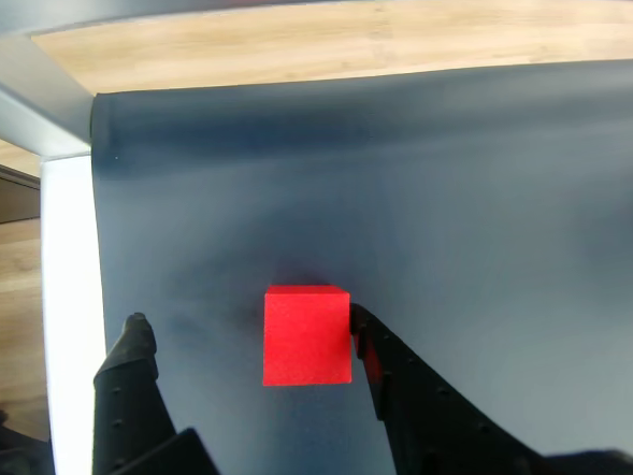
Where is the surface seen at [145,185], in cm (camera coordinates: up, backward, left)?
(3.2, -15.3, 10.4)

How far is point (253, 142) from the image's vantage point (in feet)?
0.531

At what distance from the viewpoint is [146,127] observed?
5.98 inches

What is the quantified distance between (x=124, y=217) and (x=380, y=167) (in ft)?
0.533

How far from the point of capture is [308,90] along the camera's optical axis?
0.167 metres

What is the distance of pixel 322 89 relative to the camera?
16.9 centimetres

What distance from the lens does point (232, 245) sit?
15.9cm

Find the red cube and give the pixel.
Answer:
[306, 334]

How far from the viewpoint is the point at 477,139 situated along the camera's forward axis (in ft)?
0.591

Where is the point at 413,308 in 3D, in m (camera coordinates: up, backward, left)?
(-0.045, -0.171, -0.060)

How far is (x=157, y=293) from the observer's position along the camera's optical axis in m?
0.153

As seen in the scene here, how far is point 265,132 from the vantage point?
0.163m

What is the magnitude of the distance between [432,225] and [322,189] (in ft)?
0.243

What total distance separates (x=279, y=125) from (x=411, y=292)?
13.4cm

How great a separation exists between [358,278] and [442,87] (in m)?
0.138
